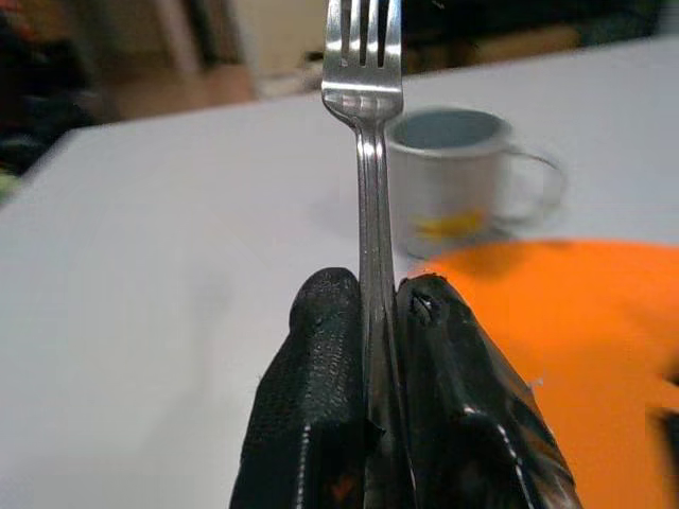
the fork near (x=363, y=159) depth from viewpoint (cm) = 12.2
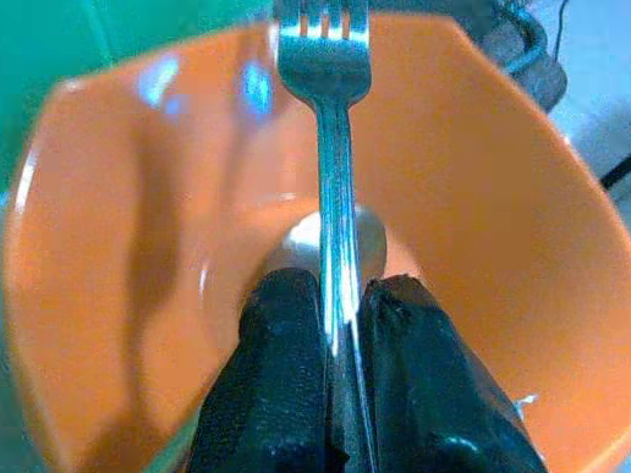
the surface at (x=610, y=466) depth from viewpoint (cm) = 13.2
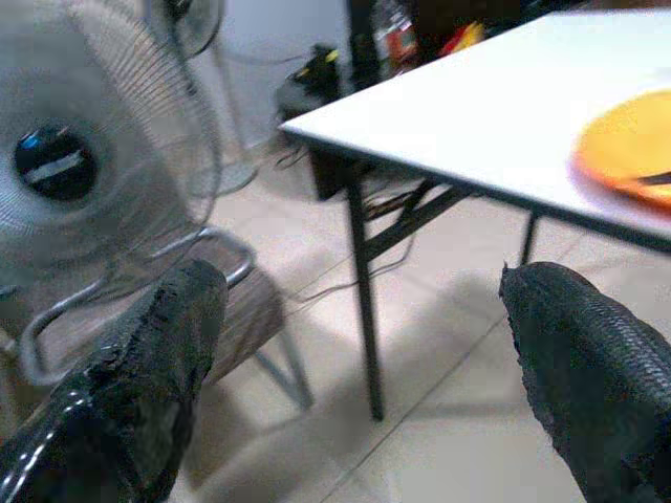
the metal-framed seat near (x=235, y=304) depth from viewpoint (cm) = 71.9
